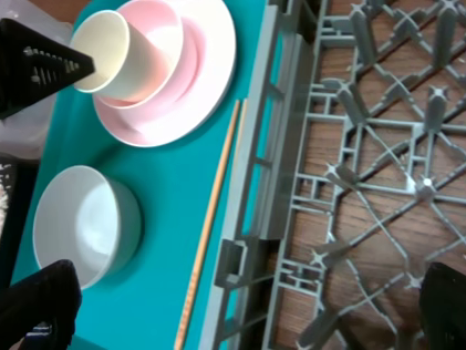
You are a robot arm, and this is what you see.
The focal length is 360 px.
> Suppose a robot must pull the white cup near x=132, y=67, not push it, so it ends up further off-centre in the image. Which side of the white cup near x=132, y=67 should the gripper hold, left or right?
left
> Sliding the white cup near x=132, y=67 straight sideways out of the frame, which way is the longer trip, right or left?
right
